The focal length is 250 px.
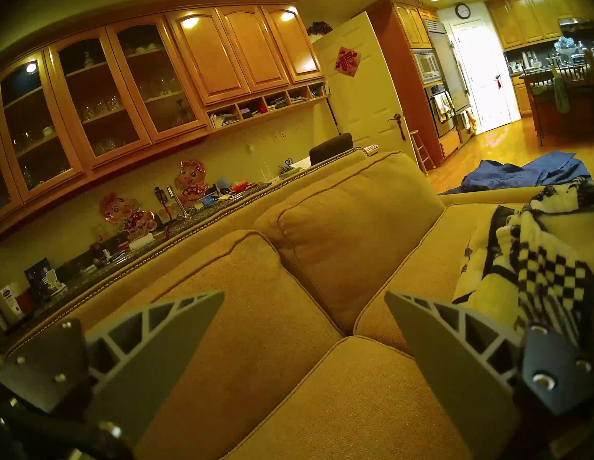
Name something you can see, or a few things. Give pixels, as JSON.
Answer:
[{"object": "blanket", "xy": [546, 255]}]

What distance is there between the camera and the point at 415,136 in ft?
10.309

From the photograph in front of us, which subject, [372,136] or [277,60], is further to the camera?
[372,136]

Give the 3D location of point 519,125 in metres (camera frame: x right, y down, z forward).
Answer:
(3.758, -1.765, 3.523)

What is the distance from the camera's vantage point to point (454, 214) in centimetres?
71.7

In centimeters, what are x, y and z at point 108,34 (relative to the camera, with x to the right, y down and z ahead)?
(-126.1, -128.6, 130.1)

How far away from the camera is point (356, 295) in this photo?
576mm

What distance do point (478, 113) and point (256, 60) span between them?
4.302m

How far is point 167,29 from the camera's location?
153.3cm

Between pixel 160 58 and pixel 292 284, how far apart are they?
1.915m

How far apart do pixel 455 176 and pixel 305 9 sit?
253.5 cm

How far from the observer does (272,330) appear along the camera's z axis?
452 mm

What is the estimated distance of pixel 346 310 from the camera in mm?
574

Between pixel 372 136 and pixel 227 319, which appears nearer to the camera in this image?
pixel 227 319

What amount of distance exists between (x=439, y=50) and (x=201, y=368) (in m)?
4.773

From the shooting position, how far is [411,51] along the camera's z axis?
9.221ft

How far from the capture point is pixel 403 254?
2.066 feet

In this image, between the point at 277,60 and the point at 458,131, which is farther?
the point at 458,131
